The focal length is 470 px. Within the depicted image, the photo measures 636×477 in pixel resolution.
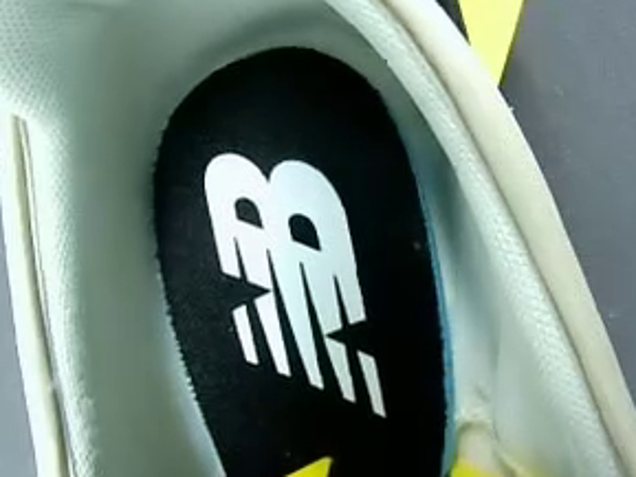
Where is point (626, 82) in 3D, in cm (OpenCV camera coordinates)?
(8.7, -4.9, 10.9)

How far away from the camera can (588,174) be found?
0.367 feet

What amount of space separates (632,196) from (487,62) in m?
0.058

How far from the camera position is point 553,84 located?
0.116 meters

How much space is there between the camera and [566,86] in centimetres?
11.5

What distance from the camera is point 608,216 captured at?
11.0cm

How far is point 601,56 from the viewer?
0.112m

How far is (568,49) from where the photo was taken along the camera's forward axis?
0.115m

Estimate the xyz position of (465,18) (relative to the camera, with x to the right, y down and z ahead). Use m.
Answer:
(0.030, -0.049, 0.090)

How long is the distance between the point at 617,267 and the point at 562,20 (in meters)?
0.076

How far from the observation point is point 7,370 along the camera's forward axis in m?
0.178

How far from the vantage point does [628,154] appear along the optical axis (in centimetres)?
10.9

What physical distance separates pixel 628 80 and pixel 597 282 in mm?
62

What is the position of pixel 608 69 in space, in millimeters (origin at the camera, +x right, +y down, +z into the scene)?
(82, -53, 111)

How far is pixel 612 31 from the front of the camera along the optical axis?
11.1 centimetres
